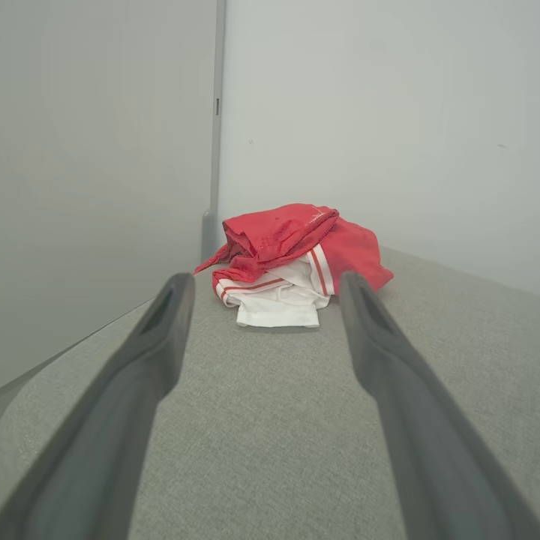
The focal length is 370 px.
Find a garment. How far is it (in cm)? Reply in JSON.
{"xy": [292, 246], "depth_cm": 38.4}
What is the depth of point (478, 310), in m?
0.41
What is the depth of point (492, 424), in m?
0.27
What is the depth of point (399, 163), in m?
0.71
